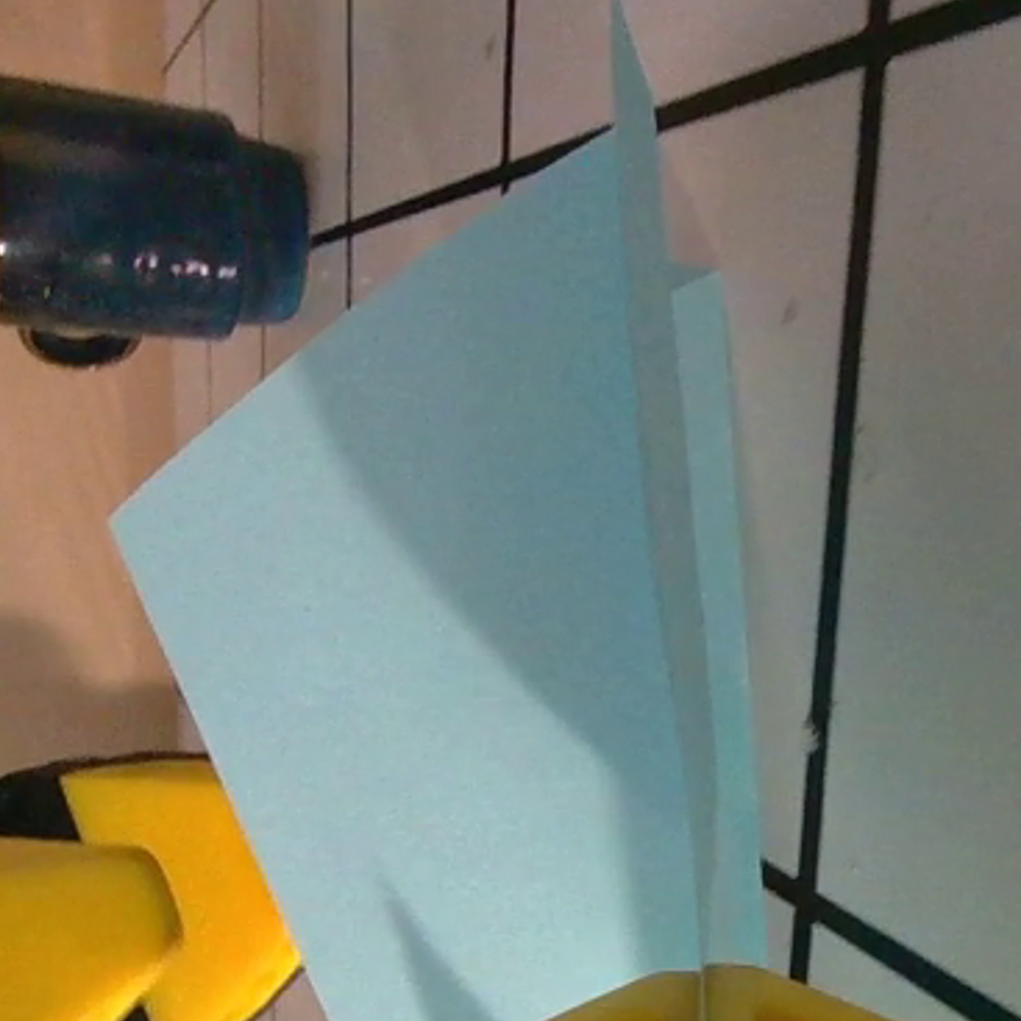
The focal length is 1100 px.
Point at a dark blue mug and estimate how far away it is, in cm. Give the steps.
Location: (132, 221)
Edges: (140, 101), (140, 335)
Span in the image = 335 − 101 = 234 px
True span ≈ 6.1 cm
Depth = focal length × true span ÷ span in the image = 1100 × 6.1 ÷ 234 = 28.7 cm
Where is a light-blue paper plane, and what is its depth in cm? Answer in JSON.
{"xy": [440, 571], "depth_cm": 11.5}
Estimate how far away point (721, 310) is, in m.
0.146
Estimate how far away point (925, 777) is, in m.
0.120
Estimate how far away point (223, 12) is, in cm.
39.5
